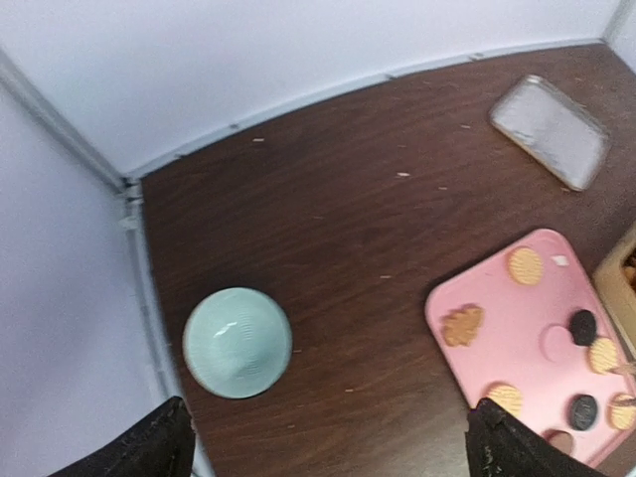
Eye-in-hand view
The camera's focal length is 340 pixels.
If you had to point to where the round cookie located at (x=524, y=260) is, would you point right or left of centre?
right
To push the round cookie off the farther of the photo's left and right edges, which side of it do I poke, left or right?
right
